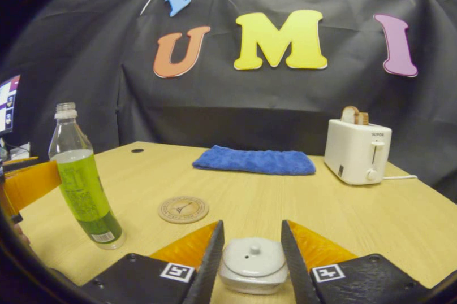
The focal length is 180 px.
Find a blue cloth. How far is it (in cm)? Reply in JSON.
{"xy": [275, 163], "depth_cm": 51.0}
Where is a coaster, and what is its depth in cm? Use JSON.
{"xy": [182, 209], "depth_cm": 27.0}
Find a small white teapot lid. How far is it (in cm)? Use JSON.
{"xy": [252, 253], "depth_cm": 11.0}
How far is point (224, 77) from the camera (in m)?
0.641
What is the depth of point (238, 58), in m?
0.618
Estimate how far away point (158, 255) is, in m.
0.074
